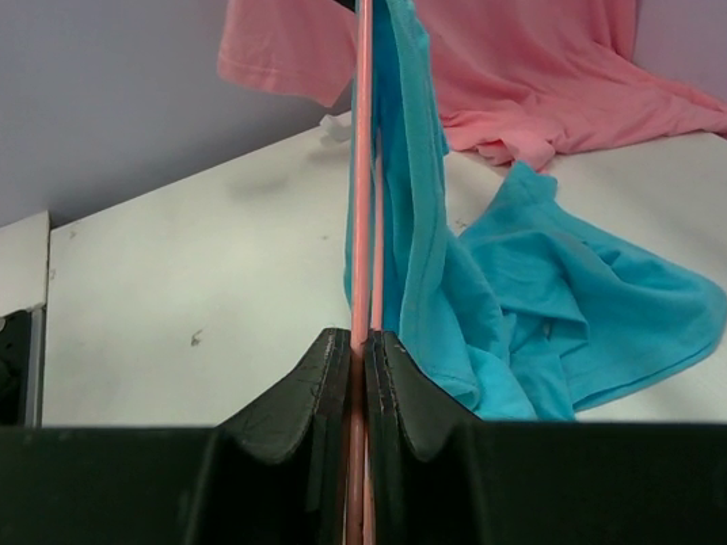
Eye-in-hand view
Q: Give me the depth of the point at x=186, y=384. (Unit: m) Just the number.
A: 0.443
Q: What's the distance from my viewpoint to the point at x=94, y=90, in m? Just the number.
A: 0.612
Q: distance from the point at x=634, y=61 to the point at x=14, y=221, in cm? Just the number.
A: 81.0
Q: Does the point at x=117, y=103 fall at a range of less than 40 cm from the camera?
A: No.
